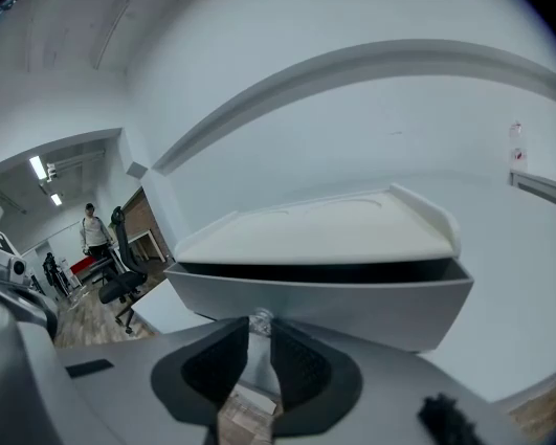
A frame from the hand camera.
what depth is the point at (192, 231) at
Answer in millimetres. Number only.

1750

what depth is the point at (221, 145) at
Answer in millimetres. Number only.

1185

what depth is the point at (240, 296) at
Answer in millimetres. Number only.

107

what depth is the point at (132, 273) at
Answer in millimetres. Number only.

1133

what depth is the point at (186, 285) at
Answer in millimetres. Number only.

124

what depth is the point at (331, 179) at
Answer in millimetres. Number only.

993

